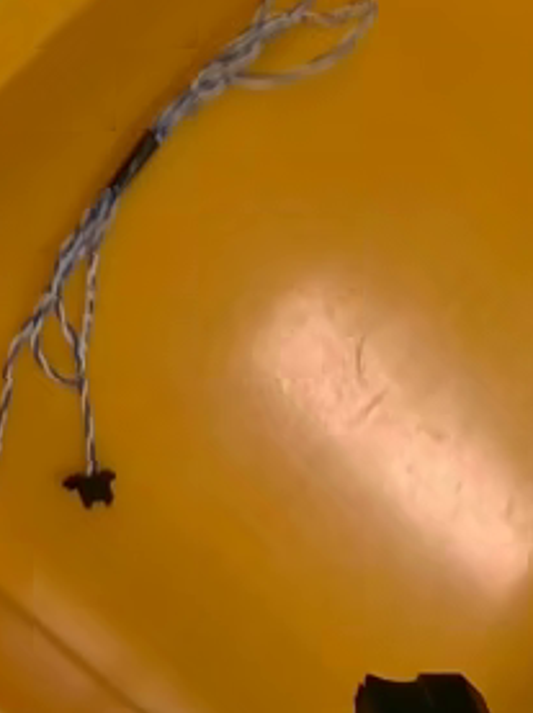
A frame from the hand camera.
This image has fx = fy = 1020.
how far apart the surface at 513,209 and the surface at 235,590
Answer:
148 mm or so.
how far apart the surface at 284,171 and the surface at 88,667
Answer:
157 mm or so.
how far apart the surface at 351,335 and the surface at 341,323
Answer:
6 mm or so.
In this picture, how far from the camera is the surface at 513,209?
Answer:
Depth: 335 mm.
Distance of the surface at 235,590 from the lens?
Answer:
The depth is 324 mm.
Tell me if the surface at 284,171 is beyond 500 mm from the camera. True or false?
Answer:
False
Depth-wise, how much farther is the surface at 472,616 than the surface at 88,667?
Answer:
Roughly 56 mm farther from the camera.
